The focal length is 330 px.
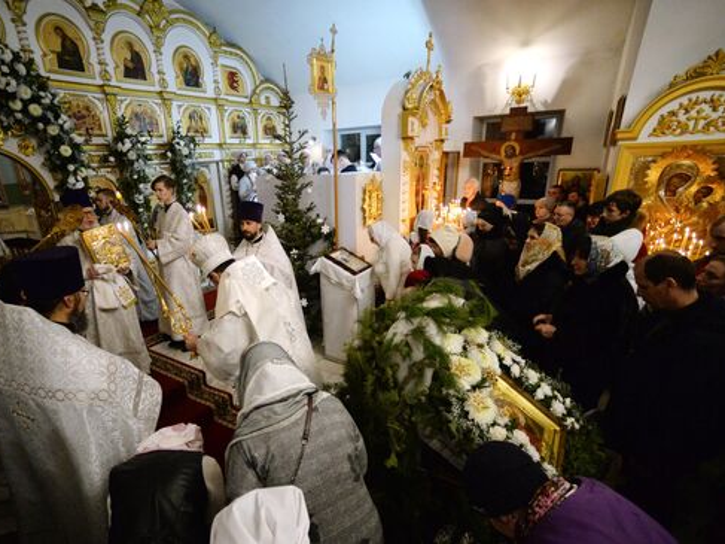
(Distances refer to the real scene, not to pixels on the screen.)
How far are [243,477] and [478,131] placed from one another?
35.0ft

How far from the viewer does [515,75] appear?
361 inches

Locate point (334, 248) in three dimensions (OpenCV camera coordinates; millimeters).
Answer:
(-542, -414, 5725)

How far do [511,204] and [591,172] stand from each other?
7.45ft

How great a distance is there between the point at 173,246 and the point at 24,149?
4.29 meters

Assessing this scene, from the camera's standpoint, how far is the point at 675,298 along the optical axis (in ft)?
8.04

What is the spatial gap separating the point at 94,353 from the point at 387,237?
3.71m

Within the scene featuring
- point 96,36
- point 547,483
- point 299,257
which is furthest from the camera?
point 96,36

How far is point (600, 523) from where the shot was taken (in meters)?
1.32

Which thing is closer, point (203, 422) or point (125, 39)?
point (203, 422)

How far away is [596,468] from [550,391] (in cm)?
94

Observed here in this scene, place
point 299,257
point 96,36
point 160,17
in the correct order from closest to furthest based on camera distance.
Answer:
point 299,257
point 96,36
point 160,17

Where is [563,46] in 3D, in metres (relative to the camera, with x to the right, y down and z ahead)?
(4.69, -5.38, 8.62)

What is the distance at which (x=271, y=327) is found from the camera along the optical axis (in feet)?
9.11

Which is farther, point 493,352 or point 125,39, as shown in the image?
point 125,39

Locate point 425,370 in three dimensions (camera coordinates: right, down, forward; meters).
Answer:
(0.37, 0.62, 2.15)

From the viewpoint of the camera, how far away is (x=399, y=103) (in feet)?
19.6

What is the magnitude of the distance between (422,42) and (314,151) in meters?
5.16

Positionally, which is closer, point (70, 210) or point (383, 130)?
point (70, 210)

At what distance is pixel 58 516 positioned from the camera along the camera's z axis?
1638mm

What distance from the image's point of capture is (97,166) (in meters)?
7.57

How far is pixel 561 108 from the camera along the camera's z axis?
9182 millimetres

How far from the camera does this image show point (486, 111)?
9752mm
